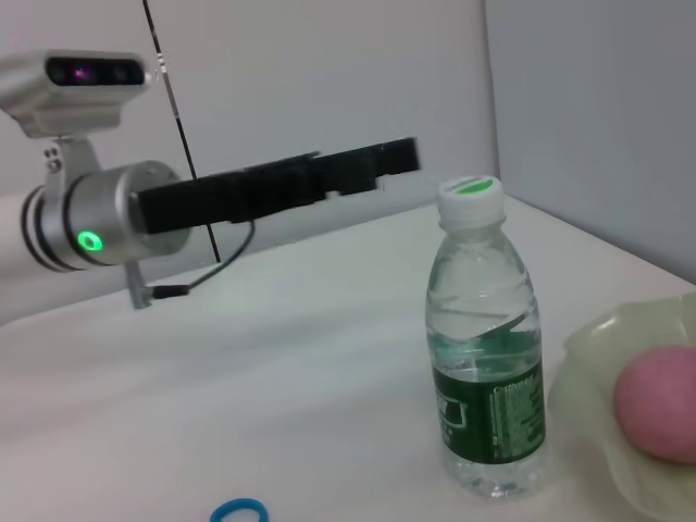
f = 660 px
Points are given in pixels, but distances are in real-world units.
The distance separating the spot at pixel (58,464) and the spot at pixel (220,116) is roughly 38.6 cm.
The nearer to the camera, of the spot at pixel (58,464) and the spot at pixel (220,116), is the spot at pixel (58,464).
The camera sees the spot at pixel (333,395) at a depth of 48.4 cm.
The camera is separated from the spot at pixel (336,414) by 46.2 cm.
